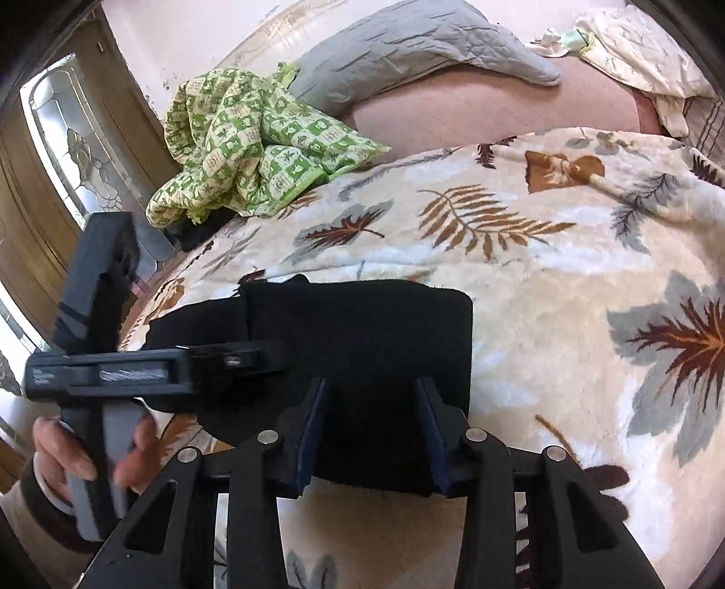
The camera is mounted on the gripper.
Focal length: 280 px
Q: Point to the leaf-print blanket, then give the depth in mm. Answer in JSON.
A: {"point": [567, 281], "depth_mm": 167}
Q: Is a crumpled green checked cloth in the frame? Answer in JSON.
A: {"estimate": true}
Q: Please tell me the depth of the surface at (592, 322) as seen from the camera. Answer in mm. Answer in JSON.
A: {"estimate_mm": 138}
